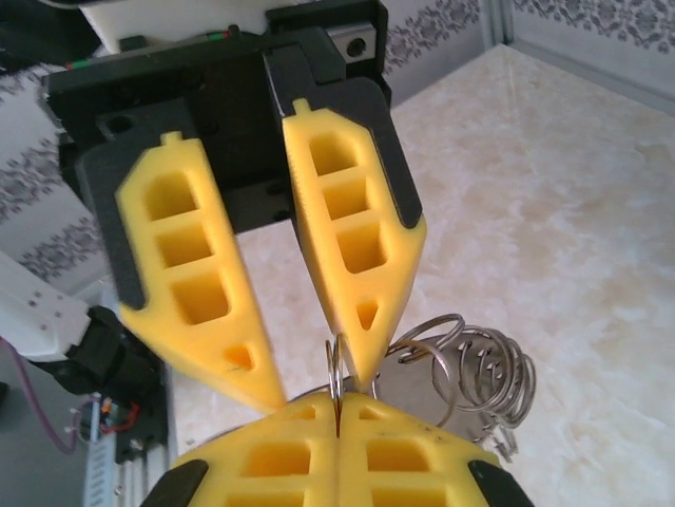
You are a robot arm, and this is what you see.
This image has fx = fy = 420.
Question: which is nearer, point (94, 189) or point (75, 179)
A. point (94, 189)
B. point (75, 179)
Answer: A

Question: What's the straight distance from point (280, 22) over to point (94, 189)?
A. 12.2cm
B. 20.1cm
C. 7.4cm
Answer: C

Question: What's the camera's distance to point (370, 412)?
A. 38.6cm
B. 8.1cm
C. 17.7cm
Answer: B

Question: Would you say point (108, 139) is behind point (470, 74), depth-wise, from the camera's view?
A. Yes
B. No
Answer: B

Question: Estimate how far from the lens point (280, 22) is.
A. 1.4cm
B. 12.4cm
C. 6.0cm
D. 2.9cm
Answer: B

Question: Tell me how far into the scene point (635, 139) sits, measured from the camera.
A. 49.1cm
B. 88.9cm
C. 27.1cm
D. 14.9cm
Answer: A

